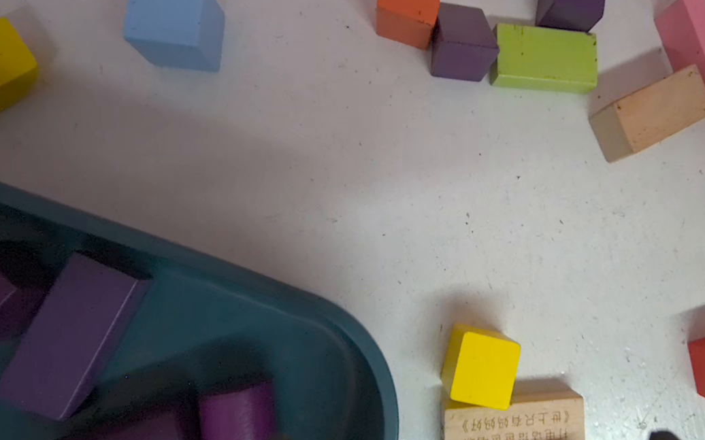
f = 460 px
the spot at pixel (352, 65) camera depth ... 25cm.
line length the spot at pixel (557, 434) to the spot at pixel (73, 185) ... 26cm.
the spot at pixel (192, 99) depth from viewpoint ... 25cm.
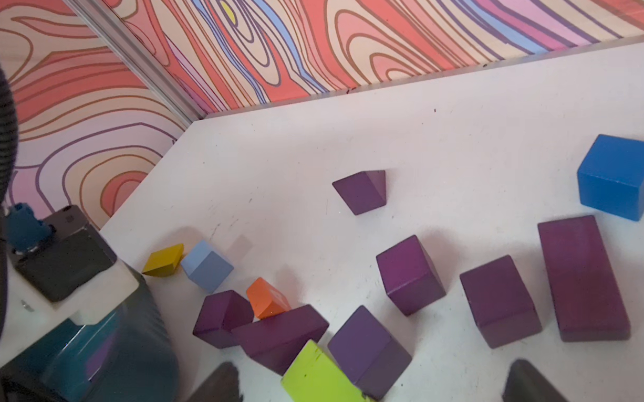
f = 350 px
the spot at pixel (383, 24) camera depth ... 40cm.
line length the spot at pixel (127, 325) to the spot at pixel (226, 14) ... 41cm.
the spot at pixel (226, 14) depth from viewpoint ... 52cm.
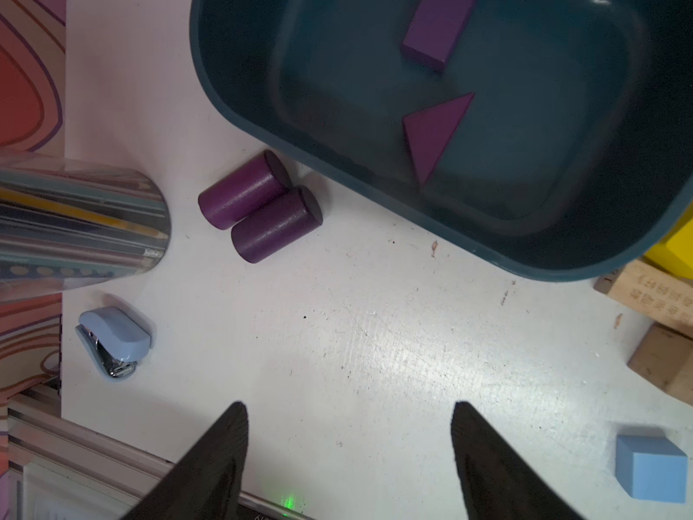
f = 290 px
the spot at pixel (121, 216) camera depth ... 21cm.
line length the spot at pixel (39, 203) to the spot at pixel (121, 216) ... 4cm.
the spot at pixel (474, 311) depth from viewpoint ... 20cm.
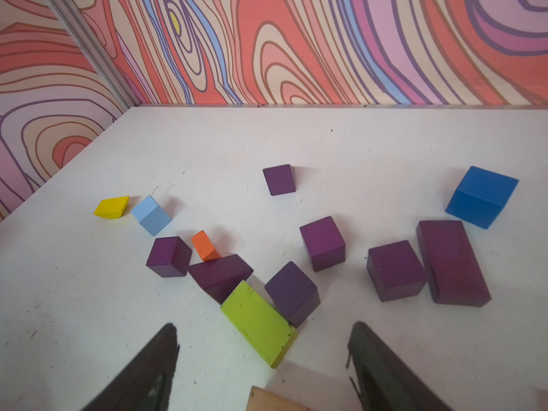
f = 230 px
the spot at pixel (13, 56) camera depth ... 42cm.
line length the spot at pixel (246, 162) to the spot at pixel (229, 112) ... 15cm.
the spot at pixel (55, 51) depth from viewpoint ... 47cm.
